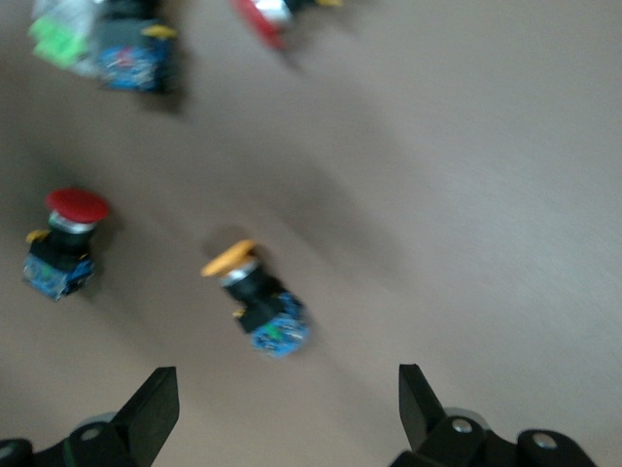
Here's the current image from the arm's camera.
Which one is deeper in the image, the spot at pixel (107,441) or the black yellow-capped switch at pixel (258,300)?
black yellow-capped switch at pixel (258,300)
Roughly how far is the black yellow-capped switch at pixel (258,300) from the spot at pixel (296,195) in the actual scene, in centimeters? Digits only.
7.4
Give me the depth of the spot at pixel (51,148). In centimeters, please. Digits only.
28.4
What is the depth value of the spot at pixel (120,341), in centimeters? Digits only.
30.8
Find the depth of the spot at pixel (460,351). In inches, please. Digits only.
10.0
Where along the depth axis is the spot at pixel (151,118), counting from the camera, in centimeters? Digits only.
26.4
